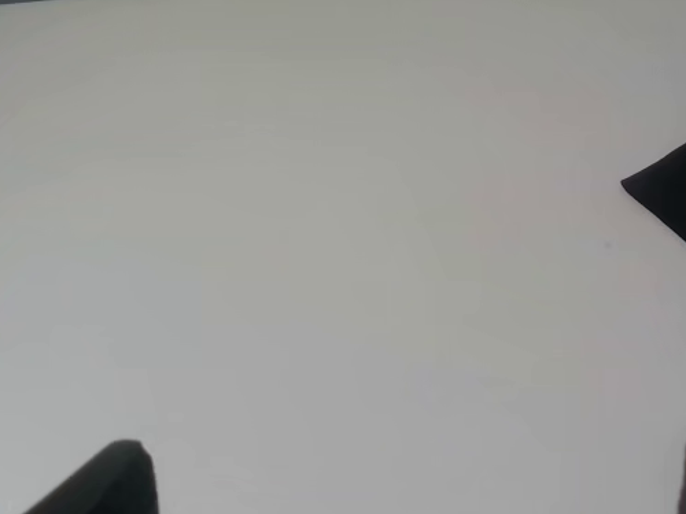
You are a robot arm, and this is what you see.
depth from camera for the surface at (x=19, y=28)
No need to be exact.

61 cm

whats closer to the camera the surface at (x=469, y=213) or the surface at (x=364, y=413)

The surface at (x=364, y=413)

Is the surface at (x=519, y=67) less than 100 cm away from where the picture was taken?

Yes

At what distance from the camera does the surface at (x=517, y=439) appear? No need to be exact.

36 cm

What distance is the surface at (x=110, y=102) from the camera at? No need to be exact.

55 cm

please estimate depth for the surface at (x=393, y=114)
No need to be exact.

53 cm

